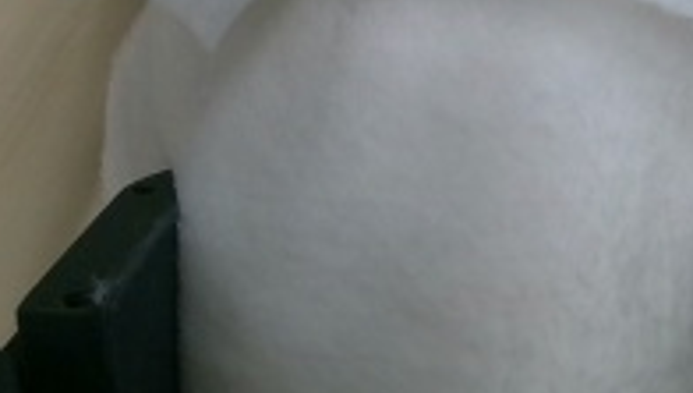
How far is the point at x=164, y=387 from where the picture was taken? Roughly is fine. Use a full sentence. From where the picture was taken, the point at x=164, y=387 is about 7 centimetres away.
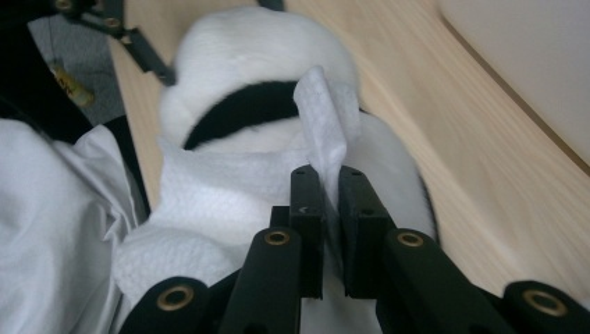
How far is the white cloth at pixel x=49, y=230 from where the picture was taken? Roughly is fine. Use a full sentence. From where the picture was taken, the white cloth at pixel x=49, y=230 is about 28 centimetres away.
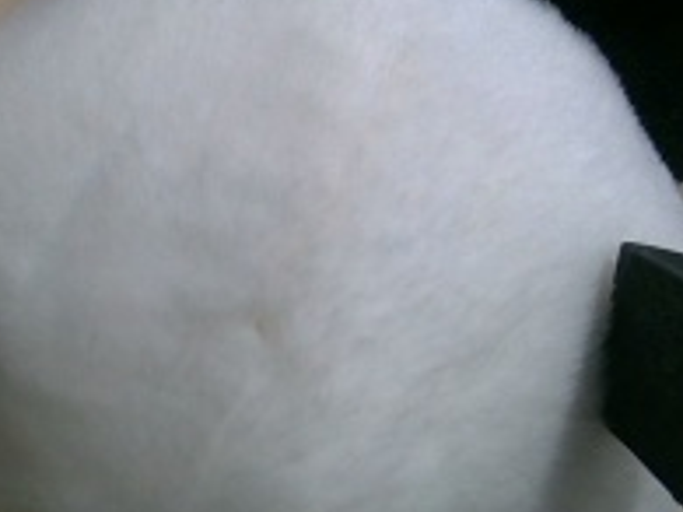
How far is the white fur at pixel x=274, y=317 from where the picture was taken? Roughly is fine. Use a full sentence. From where the picture was taken, the white fur at pixel x=274, y=317 is about 8 centimetres away.
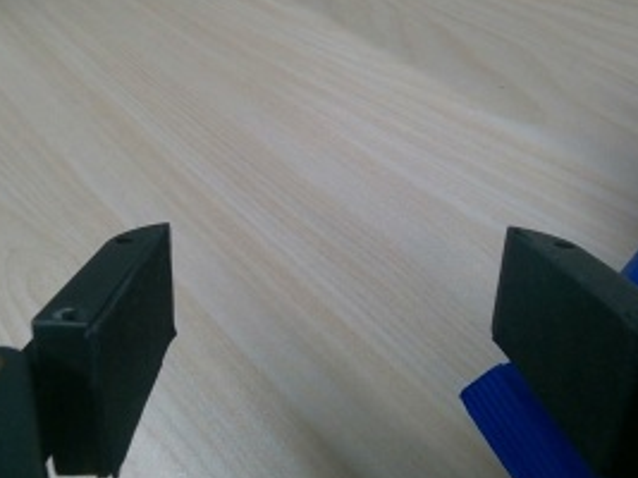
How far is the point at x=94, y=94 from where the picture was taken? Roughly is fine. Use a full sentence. From where the picture was taken, the point at x=94, y=94 is about 22 centimetres away.
